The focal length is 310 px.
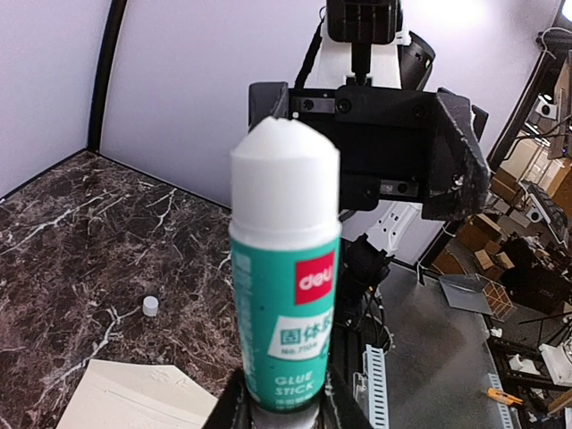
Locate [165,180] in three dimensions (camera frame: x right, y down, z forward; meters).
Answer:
(-0.315, -0.097, 0.814)

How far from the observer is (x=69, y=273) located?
16.44 inches

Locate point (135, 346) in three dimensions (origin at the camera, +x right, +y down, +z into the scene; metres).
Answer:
(-0.203, 0.185, 0.376)

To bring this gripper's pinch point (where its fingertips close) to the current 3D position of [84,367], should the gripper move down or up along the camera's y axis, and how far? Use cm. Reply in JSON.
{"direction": "down", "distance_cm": 14.7}

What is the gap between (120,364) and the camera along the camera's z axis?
13.43 inches

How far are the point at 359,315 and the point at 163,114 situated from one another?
2.171 feet

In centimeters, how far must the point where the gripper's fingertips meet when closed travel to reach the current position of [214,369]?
36.0

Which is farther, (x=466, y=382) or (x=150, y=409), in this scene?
(x=466, y=382)

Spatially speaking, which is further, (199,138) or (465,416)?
(199,138)

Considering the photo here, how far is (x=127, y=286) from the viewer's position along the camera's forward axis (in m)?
0.452

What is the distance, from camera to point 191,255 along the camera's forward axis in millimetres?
569

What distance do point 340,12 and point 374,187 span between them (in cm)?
9.5

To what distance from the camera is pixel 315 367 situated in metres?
0.071

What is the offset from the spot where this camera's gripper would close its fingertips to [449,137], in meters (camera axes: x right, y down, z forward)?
(0.067, -0.086, 0.017)

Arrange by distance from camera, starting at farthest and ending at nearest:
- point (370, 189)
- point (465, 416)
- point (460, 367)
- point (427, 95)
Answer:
point (460, 367) > point (465, 416) > point (370, 189) > point (427, 95)

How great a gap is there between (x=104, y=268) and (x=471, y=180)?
52.8 centimetres

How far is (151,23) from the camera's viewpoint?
0.604 meters

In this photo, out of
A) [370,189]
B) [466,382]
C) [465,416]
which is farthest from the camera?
[466,382]

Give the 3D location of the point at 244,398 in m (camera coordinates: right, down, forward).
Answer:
(-0.009, 0.050, 0.073)

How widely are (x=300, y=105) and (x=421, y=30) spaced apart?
58.3 cm

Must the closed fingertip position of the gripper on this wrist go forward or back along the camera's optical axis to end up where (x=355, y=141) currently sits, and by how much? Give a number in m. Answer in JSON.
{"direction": "forward", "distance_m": 0.064}

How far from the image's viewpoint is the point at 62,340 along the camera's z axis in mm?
327

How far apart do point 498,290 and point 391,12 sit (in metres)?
3.161

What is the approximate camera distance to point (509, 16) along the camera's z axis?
455mm

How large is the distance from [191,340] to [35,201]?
0.438 meters

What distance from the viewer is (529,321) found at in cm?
237.1
